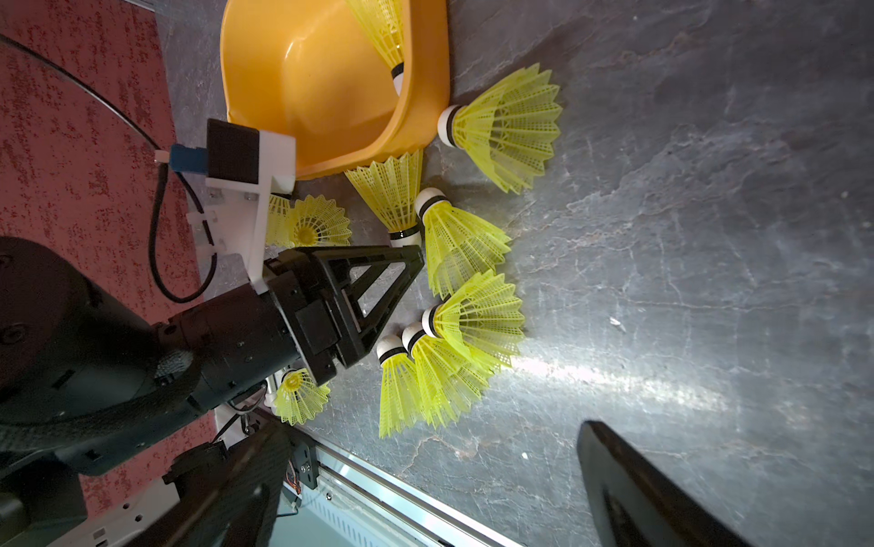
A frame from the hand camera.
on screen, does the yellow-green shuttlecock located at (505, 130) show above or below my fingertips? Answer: above
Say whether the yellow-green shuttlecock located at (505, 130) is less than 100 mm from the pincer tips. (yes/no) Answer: no
